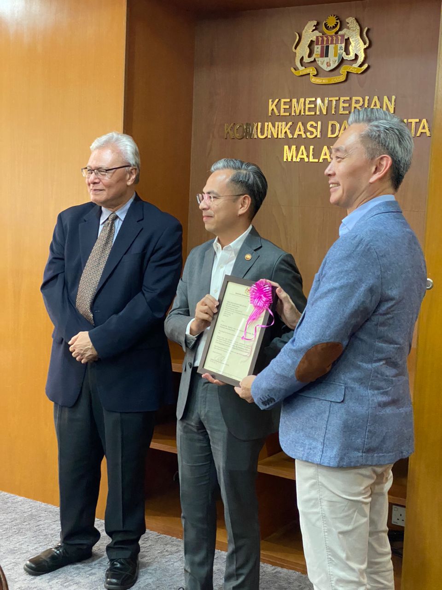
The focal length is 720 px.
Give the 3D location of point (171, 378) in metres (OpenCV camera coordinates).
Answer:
(-0.22, 0.37, 3.14)

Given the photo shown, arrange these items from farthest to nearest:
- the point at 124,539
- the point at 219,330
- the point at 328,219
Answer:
the point at 328,219 → the point at 124,539 → the point at 219,330

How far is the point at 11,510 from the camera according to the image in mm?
3652

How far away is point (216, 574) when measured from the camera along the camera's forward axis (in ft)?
10.1

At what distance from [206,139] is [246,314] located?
1.90 meters

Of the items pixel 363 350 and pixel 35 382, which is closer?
pixel 363 350

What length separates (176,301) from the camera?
2.81 meters

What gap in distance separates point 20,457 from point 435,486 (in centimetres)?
222

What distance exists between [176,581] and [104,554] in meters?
0.40

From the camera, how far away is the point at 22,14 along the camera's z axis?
3738 millimetres

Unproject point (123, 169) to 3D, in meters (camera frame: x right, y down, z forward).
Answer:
(-0.41, -0.52, 3.00)

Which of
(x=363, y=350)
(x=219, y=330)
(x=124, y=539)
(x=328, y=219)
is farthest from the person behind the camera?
(x=328, y=219)

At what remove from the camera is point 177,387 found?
12.3ft

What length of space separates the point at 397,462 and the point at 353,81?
6.14 ft

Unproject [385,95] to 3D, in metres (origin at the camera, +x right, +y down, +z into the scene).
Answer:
(0.80, -0.97, 3.48)

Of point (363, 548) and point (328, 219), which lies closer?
point (363, 548)

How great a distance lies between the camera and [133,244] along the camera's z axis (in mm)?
2996

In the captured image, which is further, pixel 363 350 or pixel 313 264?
pixel 313 264

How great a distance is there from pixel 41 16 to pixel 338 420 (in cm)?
281

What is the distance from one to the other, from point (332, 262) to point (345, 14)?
2.18 metres

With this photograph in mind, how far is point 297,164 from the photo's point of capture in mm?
3754

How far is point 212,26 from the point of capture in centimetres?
392

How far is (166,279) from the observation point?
299cm
